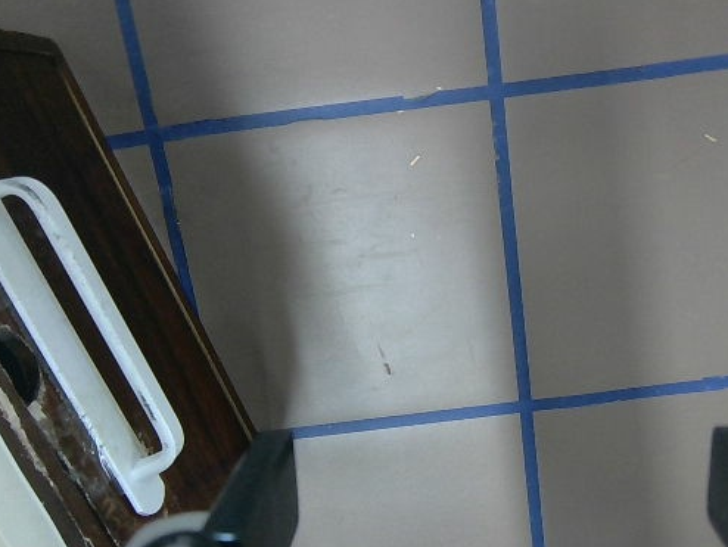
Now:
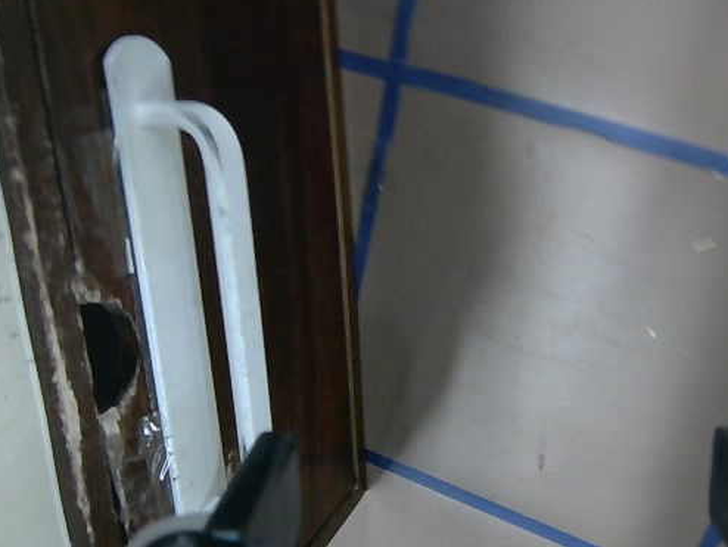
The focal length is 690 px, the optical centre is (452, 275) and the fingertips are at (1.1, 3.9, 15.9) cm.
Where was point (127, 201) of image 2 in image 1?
out of view
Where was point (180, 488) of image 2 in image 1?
[109, 453]
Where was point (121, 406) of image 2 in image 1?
[39, 399]
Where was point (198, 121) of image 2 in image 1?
[15, 183]
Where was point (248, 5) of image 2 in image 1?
[20, 116]
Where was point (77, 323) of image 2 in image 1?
out of view
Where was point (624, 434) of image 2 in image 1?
[431, 315]
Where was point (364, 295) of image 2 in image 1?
[202, 311]
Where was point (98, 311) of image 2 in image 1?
out of view
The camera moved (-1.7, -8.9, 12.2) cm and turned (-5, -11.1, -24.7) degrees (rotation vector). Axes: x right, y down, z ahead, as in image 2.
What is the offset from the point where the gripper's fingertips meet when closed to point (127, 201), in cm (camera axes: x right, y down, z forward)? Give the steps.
Match in image 1: out of view, so can't triangulate
Estimated depth ≈ 22.7 cm
Right of the camera = (x - centre x) · depth / focal length = (127 - 452) · 22.7 / 690 = -10.7 cm
Down from the camera = (y - centre y) · depth / focal length = (201 - 275) · 22.7 / 690 = -2.4 cm
From the fingertips = (right, down, depth) - fingertips = (-10.7, -2.4, 22.7) - (1.1, 3.9, 15.9) = (-11.8, -6.3, 6.8) cm
If I closed now, would that point be between the fingertips? no
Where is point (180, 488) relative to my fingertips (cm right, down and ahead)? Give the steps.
Match in image 1: (109, 453)
Lens distortion: small
Corrected for the turn = (109, 453) rotated by (5, 11.1, 24.7) degrees = (236, 263)
Disparity in y = 263 - 488 = -225 px
Pixels from centre = 263 - 275 = -12 px
Depth = (focal length · move down - pixels from centre · move ahead) / disparity = (690 · (-8.9) - (-12) · 12.2) / (-225) = (-6141 - (-146.4)) / (-225) = -5994.6 / (-225) = 26.6 cm
Right of the camera = (x - centre x) · depth / focal length = (180 - 452) · 26.6 / 690 = -10.5 cm
Down from the camera = (y - centre y) · depth / focal length = (488 - 275) · 26.6 / 690 = 8.2 cm
From the fingertips = (right, down, depth) - fingertips = (-10.5, 8.2, 26.6) - (1.1, 3.9, 15.9) = (-11.6, 4.3, 10.7) cm
If I closed now, would that point be between the fingertips? no
